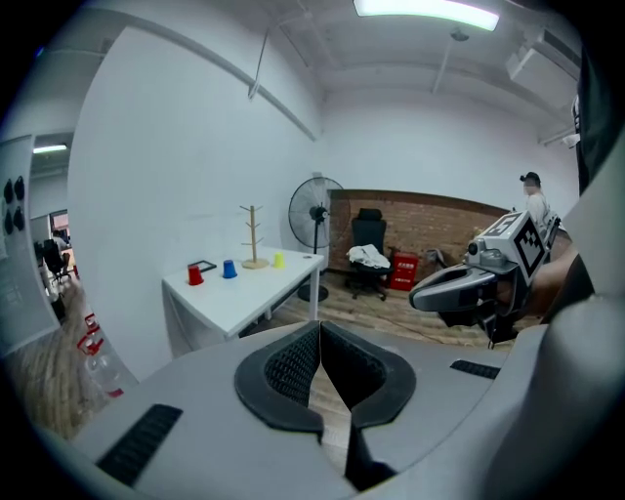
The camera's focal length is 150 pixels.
distance to the surface at x=359, y=299 minus distance to the surface at x=275, y=230: 0.4 meters.
the surface at x=347, y=212 observed depth: 1.8 meters.
larger camera distance the surface at x=246, y=276 or the surface at x=361, y=254: The surface at x=361, y=254.
estimated depth of the surface at x=335, y=162: 2.0 meters.
